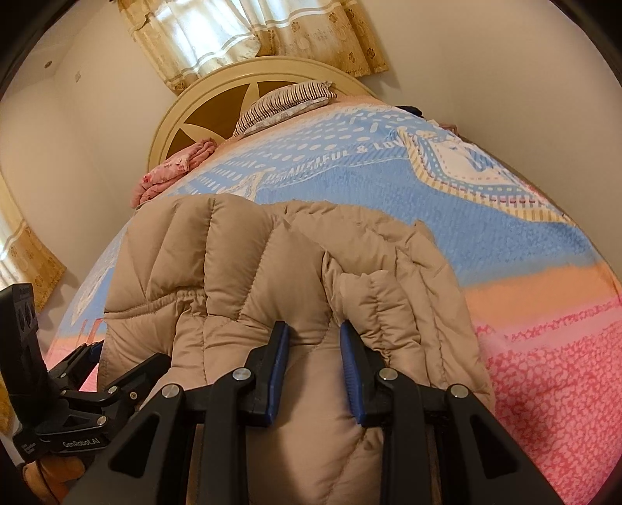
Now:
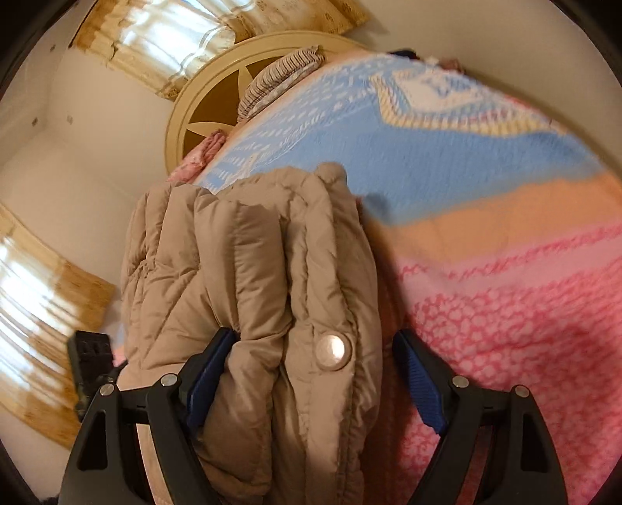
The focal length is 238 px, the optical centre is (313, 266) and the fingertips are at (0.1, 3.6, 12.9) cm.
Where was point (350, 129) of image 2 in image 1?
[383, 177]
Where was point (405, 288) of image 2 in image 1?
[482, 345]
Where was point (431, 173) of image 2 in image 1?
[475, 243]
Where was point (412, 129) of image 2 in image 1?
[450, 195]
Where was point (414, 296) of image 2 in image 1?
[489, 352]
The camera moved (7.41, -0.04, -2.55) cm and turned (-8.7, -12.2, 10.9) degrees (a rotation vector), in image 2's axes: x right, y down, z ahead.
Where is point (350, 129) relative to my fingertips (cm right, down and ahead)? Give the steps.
Match in image 1: (383, 177)
Lens distortion: large, but it has little effect on this depth
Corrected for the turn = (383, 177) rotated by (8.7, 12.2, -10.9) degrees = (425, 103)
Parallax in x = 425 - 350 = 75 px
Pixels from centre = 425 - 313 = 112 px
Depth = (focal length · move right - pixels from centre · move ahead) / parallax = (238 · 7.41 - 112 · (-2.55)) / 75 = (1763.58 - (-285.6)) / 75 = 2049.18 / 75 = 27.3 cm
Right of the camera ≈ 4.8 cm
Down from the camera ≈ -18.1 cm
Offset = (right, down, depth) - fingertips = (4.8, -18.1, 27.3) - (0.1, 3.6, 12.9) = (4.7, -21.7, 14.4) cm
Between the fingers? no
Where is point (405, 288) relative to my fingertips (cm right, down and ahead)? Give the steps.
Match in image 1: (482, 345)
Lens distortion: too large to triangulate
Depth by eye ≈ 11.7 cm
Right of the camera ≈ 4.7 cm
Down from the camera ≈ 1.1 cm
Offset = (right, down, depth) - fingertips = (4.7, 1.1, 11.7) - (0.1, 3.6, 12.9) = (4.6, -2.5, -1.2) cm
Between the fingers? no
